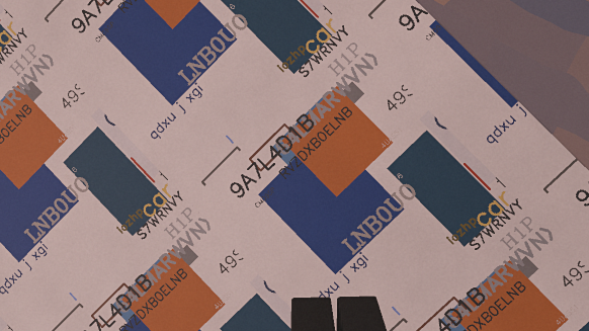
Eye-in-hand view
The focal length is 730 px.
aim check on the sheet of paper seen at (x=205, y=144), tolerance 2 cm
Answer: no
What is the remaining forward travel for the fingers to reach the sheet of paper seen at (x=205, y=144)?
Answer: 10.3 cm
